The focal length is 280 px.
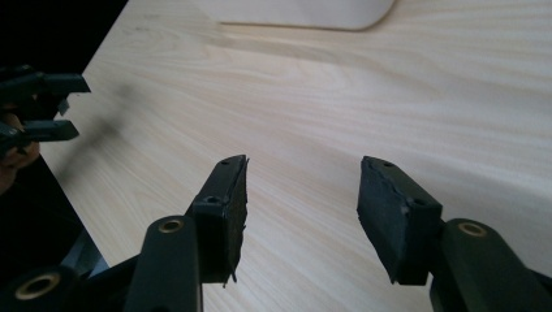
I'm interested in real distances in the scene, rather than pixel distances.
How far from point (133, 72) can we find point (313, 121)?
32.5 centimetres

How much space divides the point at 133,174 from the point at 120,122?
0.102 meters

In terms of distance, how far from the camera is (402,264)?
0.072 m

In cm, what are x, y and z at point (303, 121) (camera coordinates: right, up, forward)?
(2.1, 2.6, 21.1)

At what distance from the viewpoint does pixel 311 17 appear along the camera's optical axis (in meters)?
0.219

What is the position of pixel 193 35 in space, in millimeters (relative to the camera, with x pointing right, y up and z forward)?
(-102, 150, 351)

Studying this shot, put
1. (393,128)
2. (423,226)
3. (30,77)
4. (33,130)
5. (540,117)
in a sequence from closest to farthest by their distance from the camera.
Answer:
(423,226) → (540,117) → (393,128) → (33,130) → (30,77)

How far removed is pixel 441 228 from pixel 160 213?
0.246m

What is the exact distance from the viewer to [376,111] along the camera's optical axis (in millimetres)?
183

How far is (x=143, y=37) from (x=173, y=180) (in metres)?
0.286

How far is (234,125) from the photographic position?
0.250 meters

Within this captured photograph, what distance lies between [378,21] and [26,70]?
380 millimetres

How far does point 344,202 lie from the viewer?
6.79 inches

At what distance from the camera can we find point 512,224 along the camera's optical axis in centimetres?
12.8

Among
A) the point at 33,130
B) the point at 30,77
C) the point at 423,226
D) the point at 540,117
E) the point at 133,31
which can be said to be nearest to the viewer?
the point at 423,226

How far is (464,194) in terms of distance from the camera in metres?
0.141

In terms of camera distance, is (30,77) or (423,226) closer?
(423,226)

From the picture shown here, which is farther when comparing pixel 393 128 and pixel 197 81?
pixel 197 81

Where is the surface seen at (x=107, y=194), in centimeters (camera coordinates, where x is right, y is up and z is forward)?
(-19.5, -4.5, 32.6)

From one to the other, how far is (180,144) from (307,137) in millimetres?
143

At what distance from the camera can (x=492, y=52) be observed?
0.158 metres

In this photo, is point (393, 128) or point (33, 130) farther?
point (33, 130)

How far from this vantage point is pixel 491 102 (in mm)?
150
